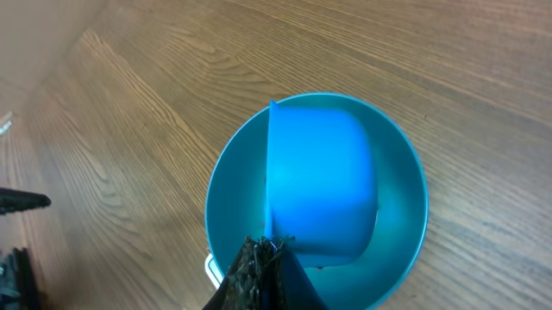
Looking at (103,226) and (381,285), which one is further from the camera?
(103,226)

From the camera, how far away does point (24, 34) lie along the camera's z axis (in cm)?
64.4

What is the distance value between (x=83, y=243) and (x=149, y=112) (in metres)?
0.23

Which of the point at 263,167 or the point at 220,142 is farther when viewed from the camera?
the point at 220,142

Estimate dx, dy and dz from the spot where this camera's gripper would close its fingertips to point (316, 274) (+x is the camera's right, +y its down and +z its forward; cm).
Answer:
(3.6, 6.6, 13.8)

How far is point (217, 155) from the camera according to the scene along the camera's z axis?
38.0 cm

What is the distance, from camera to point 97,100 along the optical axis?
0.56 m

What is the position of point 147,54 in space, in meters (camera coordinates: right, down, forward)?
(-0.245, -0.193, 0.543)

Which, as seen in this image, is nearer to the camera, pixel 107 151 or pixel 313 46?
pixel 313 46

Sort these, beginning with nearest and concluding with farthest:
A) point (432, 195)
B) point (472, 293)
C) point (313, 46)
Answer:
point (472, 293), point (432, 195), point (313, 46)

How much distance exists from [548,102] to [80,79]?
79.0 centimetres

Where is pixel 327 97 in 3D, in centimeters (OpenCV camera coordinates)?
(4.2, -4.4, 22.1)

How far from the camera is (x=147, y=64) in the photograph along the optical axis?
1.742 ft

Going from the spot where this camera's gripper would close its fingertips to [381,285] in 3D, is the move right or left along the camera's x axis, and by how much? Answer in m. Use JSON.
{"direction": "right", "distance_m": 0.067}

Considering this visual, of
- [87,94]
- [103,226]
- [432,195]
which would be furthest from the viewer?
[87,94]

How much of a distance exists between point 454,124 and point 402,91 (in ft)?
0.20

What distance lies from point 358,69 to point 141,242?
1.204 ft

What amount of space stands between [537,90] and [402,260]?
0.21 m

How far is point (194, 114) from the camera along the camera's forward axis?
1.398 feet

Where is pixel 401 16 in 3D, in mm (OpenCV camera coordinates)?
(153, -163, 331)

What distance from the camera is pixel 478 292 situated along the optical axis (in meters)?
0.22

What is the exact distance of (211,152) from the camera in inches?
15.17

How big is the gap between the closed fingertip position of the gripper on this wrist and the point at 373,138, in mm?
158

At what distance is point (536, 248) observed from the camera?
0.21 meters

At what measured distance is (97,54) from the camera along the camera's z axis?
63.5cm

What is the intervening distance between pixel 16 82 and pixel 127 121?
43.2 cm

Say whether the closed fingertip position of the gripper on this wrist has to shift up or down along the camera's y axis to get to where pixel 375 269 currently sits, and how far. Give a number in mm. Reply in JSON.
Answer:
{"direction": "down", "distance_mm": 50}
